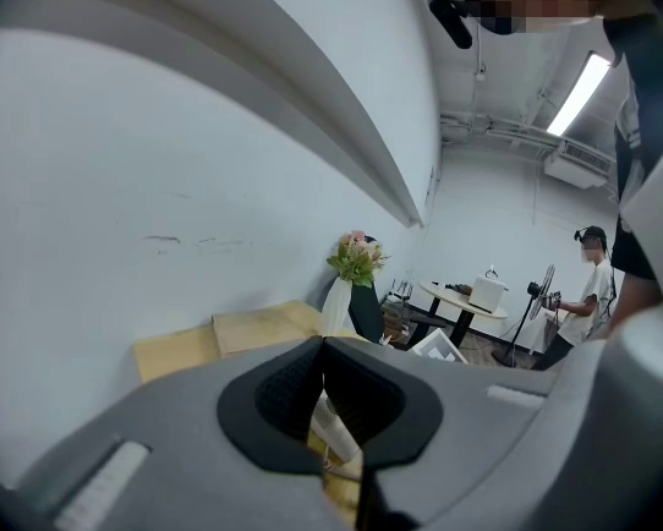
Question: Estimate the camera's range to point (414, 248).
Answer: Roughly 3216 mm.

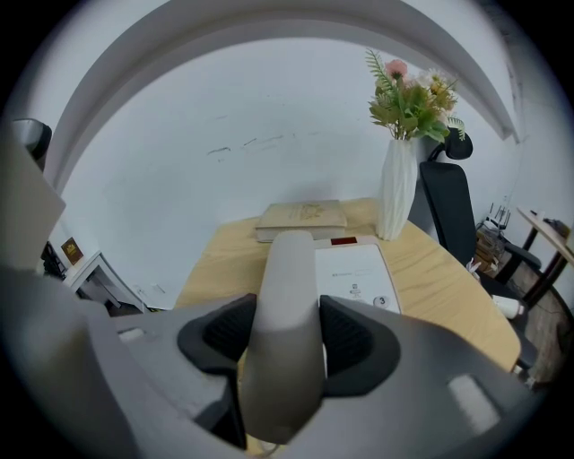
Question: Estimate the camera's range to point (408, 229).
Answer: Roughly 295 mm.

